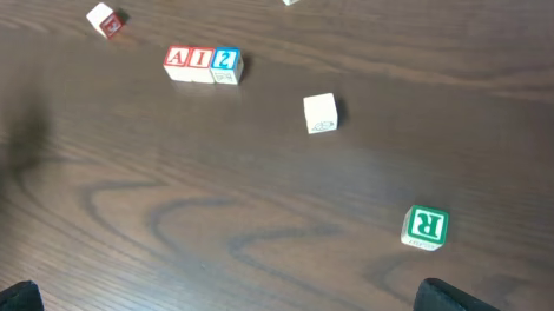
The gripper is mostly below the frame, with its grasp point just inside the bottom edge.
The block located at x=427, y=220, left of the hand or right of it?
right
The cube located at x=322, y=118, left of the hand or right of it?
right
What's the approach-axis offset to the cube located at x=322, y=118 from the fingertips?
12.1 inches
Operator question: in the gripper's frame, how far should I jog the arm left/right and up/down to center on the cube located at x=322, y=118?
3.9 inches to the right and 1.7 inches down
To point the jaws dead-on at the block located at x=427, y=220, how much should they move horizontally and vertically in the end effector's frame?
7.0 inches to the right and 4.2 inches down
